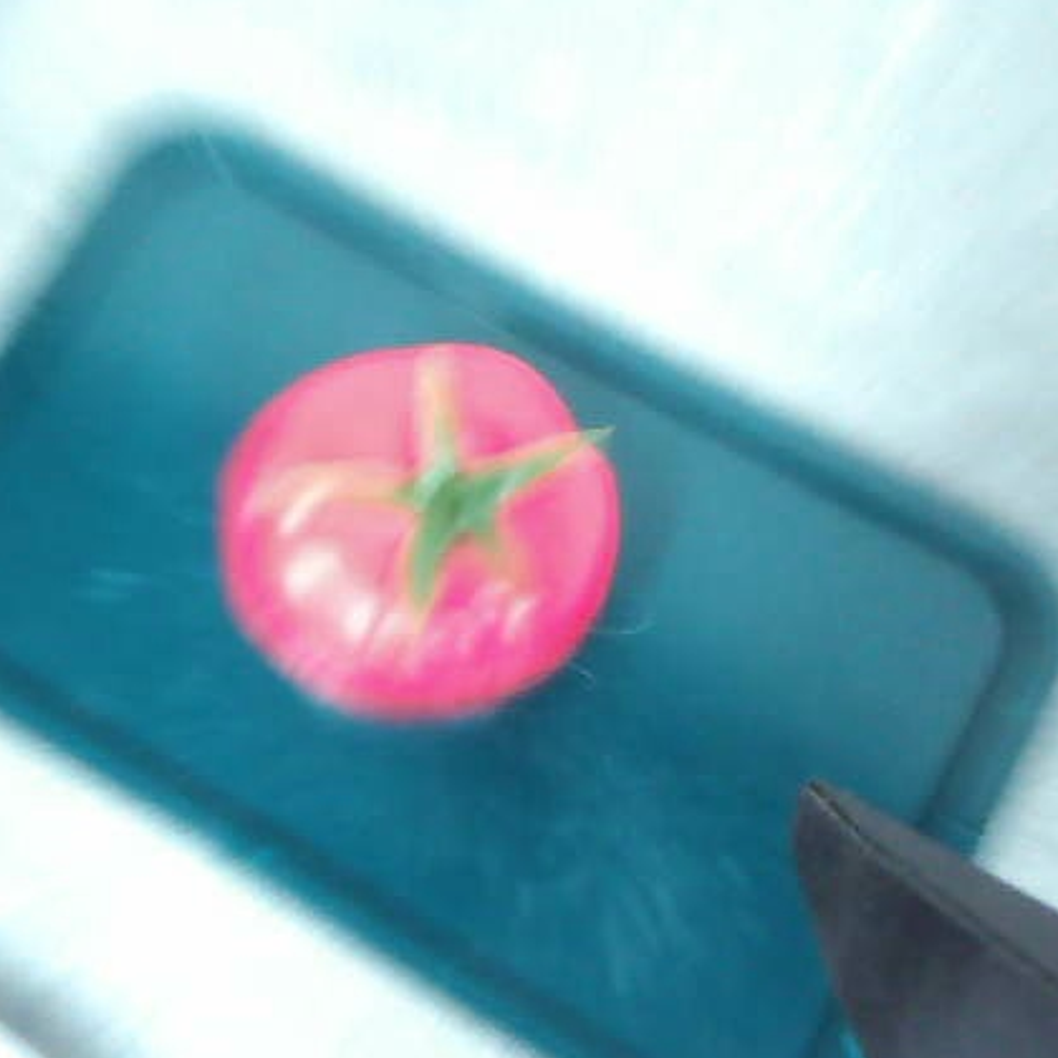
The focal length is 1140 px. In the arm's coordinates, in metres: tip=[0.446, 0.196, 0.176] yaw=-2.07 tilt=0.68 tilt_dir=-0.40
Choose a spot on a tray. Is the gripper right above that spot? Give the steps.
Tray: pixel (758, 705)
Going straight down, the gripper lands at: (424, 870)
Offset right in the image ≈ 0.077 m
Offset up in the image ≈ 0.037 m
Image right, in the arm's axes = (cos(yaw), sin(yaw)) = (cos(-2.07), sin(-2.07)) = (-0.479, -0.878)
Image up, in the arm's axes = (-sin(yaw), cos(yaw)) = (0.878, -0.479)
Move = offset right × image right + offset up × image up = 0.077 × (-0.479, -0.878) + 0.037 × (0.878, -0.479) = (-0.004, -0.085) m
Target = tip + move = (0.446, 0.196) + (-0.004, -0.085) = (0.442, 0.111) m
Distance to move = √((-0.004)² + (-0.085)²) = 0.085 m
Lined up (within 0.02 m)? 0.085 ≥ 0.02, so no
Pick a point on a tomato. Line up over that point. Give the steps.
Tomato: pixel (420, 531)
Going straight down, the gripper lands at: (424, 870)
Offset right in the image ≈ 0.002 m
Offset up in the image ≈ 0.057 m
Image right, in the arm's axes = (cos(yaw), sin(yaw)) = (cos(-2.07), sin(-2.07)) = (-0.479, -0.878)
Image up, in the arm's axes = (-sin(yaw), cos(yaw)) = (0.878, -0.479)
Move = offset right × image right + offset up × image up = 0.002 × (-0.479, -0.878) + 0.057 × (0.878, -0.479) = (0.049, -0.029) m
Target = tip + move = (0.446, 0.196) + (0.049, -0.029) = (0.495, 0.167) m
Distance to move = √(0.049² + (-0.029)²) = 0.057 m
Lined up to begin with (within 0.02 m)? 0.057 ≥ 0.02, so no
